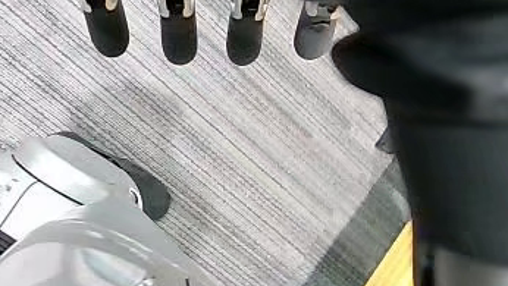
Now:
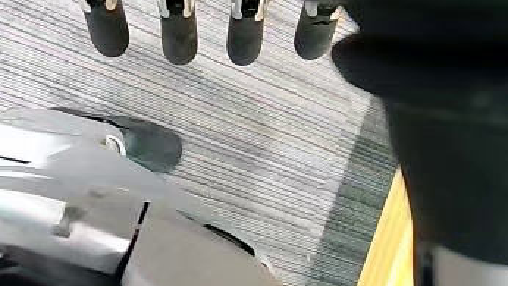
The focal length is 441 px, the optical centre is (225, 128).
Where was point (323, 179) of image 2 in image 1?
[285, 277]
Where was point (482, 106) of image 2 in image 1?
on the gripper
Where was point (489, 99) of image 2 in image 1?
on the gripper
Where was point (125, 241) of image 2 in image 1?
out of view
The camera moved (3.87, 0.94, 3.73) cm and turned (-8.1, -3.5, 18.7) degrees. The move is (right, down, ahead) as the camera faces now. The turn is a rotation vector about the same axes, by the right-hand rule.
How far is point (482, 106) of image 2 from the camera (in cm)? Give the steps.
In image 1: it moves with the camera, so can't triangulate
Depth by eye ≈ 4.3 cm
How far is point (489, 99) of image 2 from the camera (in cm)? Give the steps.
In image 1: it moves with the camera, so can't triangulate
Depth by eye ≈ 4.2 cm
